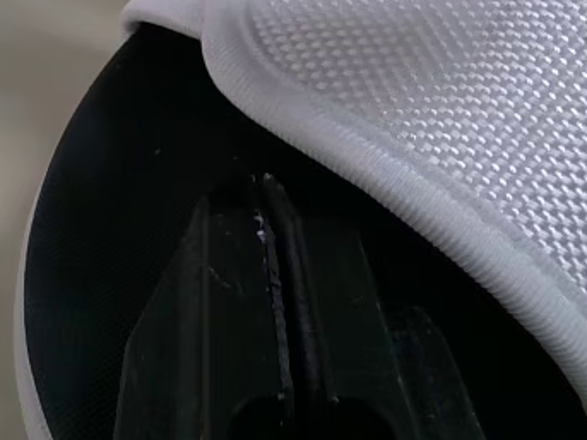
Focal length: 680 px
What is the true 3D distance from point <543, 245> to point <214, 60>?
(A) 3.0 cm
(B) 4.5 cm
(B)
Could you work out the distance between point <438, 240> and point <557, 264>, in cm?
1.3 cm
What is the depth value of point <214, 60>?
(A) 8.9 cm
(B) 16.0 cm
(A)
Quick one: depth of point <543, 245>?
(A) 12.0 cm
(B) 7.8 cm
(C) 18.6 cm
(B)
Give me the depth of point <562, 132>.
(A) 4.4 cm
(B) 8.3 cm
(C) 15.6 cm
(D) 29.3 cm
(B)
